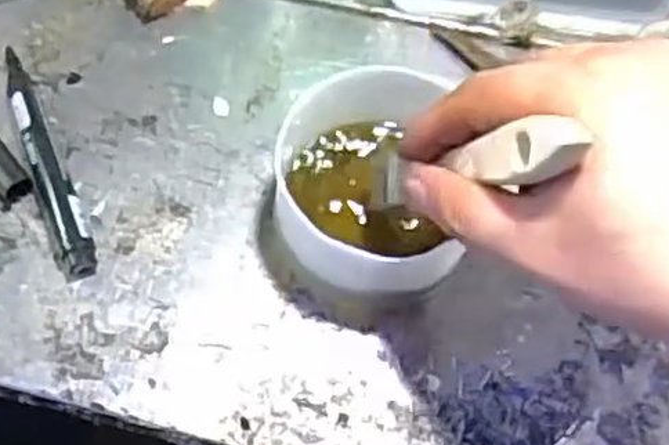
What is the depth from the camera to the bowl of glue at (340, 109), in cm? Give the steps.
Edges: (369, 66), (369, 296)
True span across the view ≈ 10.2 cm
Span in the image = 296 − 66 = 230 px
Focal length ≈ 920 px
Distance = focal length × true span ÷ span in the image = 920 × 10.2 ÷ 230 = 40.8 cm
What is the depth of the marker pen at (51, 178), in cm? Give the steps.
Edges: (6, 47), (83, 278)
True span across the view ≈ 11.6 cm
Span in the image = √((83 − 6)² + (278 − 47)²) = 243 px
Distance = focal length × true span ÷ span in the image = 920 × 11.6 ÷ 243 = 43.9 cm
